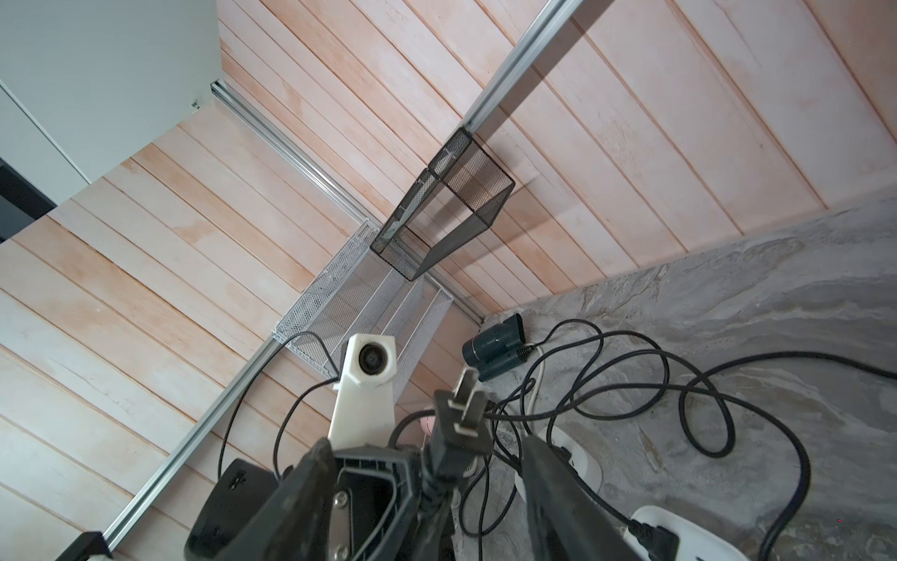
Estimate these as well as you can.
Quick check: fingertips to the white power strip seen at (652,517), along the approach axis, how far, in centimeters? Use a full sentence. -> Depth-wise, along the approach, the white power strip seen at (652,517) lies in front of the fingers by 10.6 centimeters.
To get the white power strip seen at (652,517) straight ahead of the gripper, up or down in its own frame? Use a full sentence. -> To aim directly at the white power strip seen at (652,517), the end effector must shift, in its own frame, down.
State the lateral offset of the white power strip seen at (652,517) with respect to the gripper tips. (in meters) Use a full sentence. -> The horizontal offset in the image from the tool tip to the white power strip seen at (652,517) is 0.205 meters to the right.
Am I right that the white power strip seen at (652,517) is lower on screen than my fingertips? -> Yes.
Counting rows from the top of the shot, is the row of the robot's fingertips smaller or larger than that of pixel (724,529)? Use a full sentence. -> The row number is smaller for the robot's fingertips.
